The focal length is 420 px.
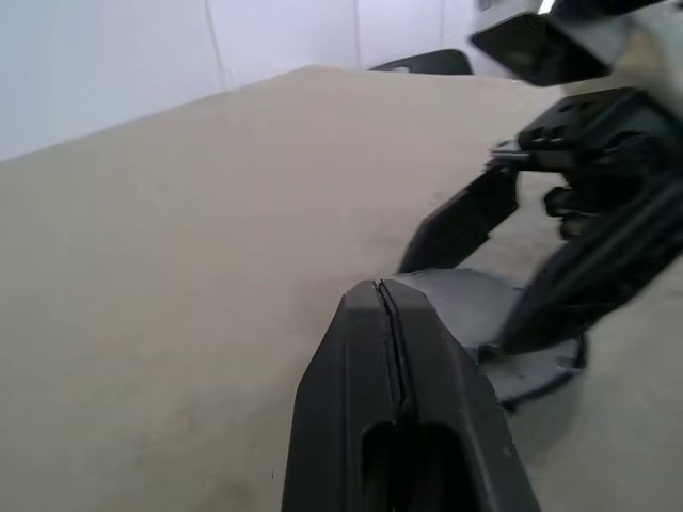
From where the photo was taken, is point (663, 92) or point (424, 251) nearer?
point (663, 92)

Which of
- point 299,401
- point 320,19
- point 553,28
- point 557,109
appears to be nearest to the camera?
point 299,401

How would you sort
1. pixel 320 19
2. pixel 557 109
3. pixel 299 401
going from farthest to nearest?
pixel 320 19 > pixel 557 109 > pixel 299 401

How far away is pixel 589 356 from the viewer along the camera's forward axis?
0.607 feet

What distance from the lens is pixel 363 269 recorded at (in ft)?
0.853

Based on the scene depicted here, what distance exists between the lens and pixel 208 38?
71.3cm

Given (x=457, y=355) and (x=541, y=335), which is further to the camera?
(x=541, y=335)

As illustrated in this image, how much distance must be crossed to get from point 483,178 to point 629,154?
0.064 metres

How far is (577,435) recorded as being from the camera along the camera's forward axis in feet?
0.511

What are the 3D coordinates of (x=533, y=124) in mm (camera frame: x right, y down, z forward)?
(83, -58, 177)

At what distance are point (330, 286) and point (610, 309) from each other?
153 millimetres

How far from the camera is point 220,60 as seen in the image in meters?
0.740

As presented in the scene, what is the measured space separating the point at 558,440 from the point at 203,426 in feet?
0.471

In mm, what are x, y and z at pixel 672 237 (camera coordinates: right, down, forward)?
(100, -6, 122)

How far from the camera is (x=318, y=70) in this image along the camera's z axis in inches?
34.45

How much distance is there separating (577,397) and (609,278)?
2.92 inches

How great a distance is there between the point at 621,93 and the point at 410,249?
0.100 metres

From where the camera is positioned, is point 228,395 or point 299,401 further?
point 228,395

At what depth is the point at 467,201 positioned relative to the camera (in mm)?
190

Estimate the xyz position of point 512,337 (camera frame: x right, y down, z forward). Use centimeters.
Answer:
(5.5, 2.5, 13.1)

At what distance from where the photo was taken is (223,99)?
727 millimetres

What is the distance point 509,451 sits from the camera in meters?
0.057

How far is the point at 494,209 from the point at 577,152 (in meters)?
0.052
